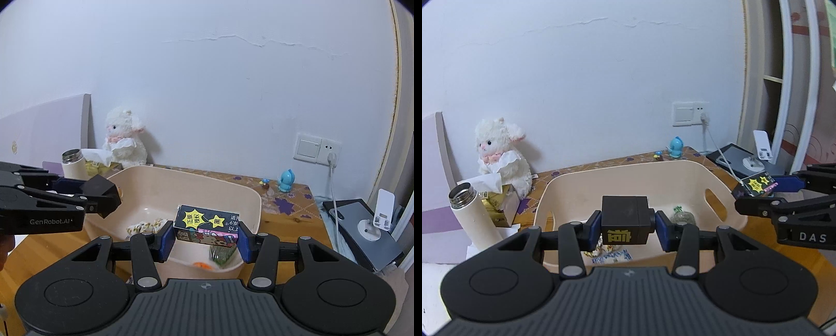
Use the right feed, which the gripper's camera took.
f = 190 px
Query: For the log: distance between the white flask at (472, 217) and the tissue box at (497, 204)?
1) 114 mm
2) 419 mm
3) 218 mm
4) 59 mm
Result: 1)
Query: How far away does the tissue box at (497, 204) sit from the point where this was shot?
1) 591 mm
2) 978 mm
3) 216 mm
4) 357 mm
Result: 4)
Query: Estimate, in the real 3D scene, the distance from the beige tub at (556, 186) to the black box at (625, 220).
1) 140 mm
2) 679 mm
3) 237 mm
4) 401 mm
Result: 3)
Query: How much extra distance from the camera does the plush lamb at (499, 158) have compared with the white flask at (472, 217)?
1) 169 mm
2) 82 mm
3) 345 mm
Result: 1)
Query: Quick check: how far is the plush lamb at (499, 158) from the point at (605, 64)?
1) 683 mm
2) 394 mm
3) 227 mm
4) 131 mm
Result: 2)
